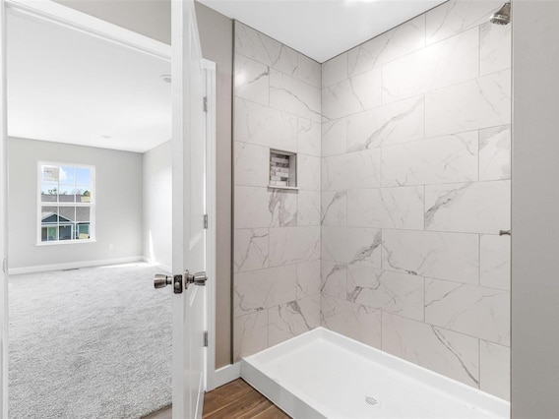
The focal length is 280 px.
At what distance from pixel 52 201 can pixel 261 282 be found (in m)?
5.75

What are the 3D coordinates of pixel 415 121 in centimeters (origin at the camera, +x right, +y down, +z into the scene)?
(99, -64, 204)

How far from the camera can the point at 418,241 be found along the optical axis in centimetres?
202

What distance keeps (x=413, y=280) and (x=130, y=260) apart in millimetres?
6415

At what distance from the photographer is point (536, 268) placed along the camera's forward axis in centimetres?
42

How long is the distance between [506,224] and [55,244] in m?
7.17

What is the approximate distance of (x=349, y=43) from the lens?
7.81 ft

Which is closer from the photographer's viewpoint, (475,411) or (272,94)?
(475,411)

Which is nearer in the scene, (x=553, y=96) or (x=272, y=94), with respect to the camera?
(x=553, y=96)

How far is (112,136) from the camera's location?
5.30 m

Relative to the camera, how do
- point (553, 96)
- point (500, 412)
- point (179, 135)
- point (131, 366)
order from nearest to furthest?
1. point (553, 96)
2. point (179, 135)
3. point (500, 412)
4. point (131, 366)

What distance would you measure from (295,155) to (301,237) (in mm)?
739

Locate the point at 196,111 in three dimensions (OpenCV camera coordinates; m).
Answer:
(-0.44, -0.51, 1.46)

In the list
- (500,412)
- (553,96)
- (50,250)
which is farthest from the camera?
(50,250)

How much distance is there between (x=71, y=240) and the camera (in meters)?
5.88

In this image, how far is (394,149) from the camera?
216 cm

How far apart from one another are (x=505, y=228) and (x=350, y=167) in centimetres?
117

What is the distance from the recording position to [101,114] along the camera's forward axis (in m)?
4.19

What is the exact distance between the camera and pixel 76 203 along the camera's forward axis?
595 centimetres

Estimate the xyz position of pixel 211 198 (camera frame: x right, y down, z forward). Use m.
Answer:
(-0.48, -0.08, 1.94)

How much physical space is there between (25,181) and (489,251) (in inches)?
284

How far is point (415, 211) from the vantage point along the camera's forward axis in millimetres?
2039

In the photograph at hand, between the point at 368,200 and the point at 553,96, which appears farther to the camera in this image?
the point at 368,200
